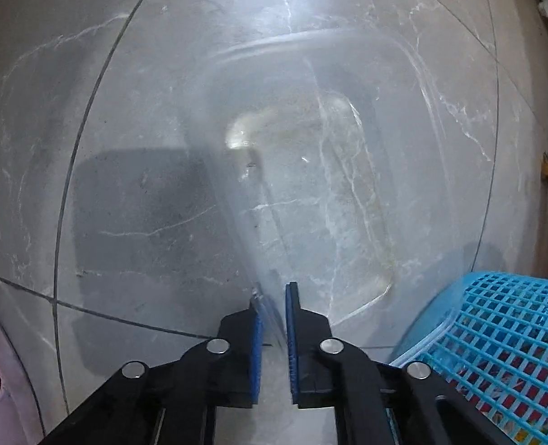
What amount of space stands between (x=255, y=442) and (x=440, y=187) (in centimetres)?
24.0

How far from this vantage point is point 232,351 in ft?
0.256

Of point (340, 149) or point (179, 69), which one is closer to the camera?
point (179, 69)

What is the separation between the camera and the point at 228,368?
70mm

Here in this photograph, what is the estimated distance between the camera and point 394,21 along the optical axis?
0.503ft

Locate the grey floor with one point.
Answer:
[45, 63]

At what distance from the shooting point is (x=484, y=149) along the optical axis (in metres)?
0.198

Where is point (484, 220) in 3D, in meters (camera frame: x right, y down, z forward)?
(0.197, -0.002, 0.207)

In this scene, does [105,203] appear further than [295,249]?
No

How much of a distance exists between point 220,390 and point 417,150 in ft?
0.576

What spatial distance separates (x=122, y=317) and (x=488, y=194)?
304mm

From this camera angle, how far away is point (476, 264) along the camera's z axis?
0.679 ft

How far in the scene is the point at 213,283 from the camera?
0.450 ft

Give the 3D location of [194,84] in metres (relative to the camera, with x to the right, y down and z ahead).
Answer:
(-0.039, -0.068, 0.120)

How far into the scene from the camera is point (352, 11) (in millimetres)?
143

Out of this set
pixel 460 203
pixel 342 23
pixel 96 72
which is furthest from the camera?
pixel 460 203

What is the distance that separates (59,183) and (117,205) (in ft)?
0.118

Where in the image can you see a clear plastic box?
(307,181)

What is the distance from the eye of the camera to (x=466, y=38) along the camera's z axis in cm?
17.8
